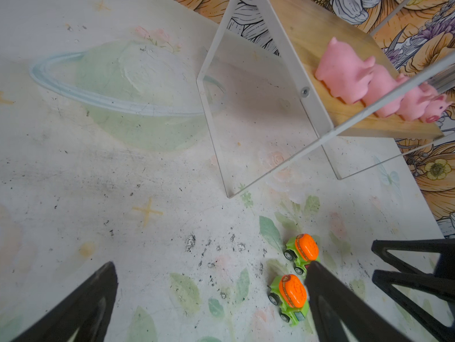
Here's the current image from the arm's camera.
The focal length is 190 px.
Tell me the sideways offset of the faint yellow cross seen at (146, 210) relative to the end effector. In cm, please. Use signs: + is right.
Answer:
-7.2
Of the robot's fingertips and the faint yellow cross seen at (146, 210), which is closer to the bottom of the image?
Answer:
the robot's fingertips
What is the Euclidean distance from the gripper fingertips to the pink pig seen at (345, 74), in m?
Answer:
0.163
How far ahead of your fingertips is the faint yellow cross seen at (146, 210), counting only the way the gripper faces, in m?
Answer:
0.111
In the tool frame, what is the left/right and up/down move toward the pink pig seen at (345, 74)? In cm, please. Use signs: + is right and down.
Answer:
10.4, -8.0
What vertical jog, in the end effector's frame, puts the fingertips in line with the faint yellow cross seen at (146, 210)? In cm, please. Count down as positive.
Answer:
5.3
